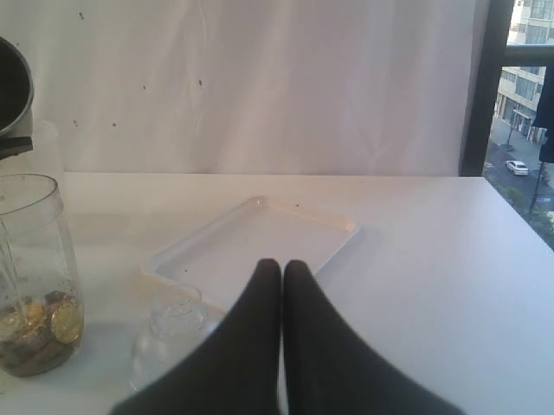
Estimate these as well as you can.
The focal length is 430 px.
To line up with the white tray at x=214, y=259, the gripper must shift left.
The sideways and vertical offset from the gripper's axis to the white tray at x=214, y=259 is 7 centimeters left and 18 centimeters down.
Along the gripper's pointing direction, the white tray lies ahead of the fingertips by 35 centimeters.
